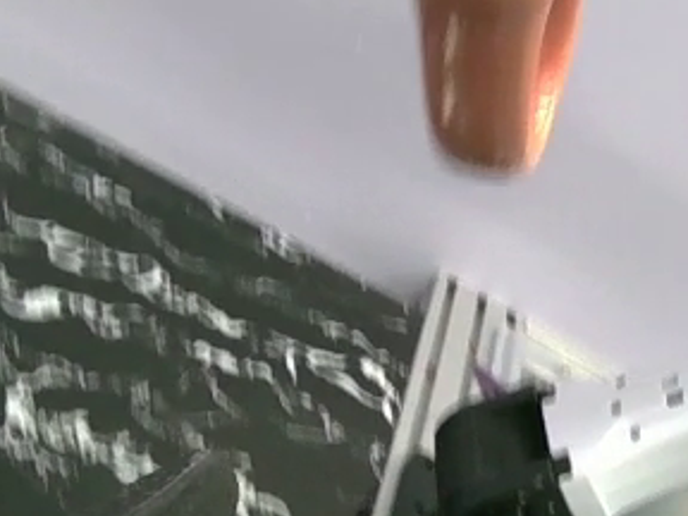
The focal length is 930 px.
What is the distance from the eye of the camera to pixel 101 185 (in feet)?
2.29

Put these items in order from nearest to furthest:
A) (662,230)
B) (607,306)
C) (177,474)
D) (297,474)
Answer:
(177,474) → (297,474) → (662,230) → (607,306)

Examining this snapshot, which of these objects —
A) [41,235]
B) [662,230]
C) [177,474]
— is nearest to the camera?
[177,474]

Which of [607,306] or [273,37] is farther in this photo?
[607,306]

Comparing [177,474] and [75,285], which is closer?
[177,474]

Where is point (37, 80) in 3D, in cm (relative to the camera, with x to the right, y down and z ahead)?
(-22.3, -12.9, 74.8)

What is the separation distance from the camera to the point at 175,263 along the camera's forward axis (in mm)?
672

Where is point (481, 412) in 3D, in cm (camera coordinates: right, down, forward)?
(7.2, 8.1, 48.2)

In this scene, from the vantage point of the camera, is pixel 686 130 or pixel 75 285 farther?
pixel 686 130

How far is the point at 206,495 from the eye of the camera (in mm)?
140

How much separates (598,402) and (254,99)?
0.40 m

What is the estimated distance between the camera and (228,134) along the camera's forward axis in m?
0.76

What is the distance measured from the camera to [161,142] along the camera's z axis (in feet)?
2.49

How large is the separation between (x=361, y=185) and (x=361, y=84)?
0.277 ft

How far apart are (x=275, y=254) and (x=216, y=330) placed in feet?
0.35

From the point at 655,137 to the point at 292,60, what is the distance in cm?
27.7

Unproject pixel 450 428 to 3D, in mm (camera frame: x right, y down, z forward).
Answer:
(56, 91, 489)

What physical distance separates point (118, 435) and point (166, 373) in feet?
0.20

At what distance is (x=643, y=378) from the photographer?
45.5cm

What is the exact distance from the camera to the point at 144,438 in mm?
549

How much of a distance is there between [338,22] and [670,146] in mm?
263

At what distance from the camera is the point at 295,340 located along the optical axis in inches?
26.20

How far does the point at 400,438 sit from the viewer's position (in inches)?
25.08
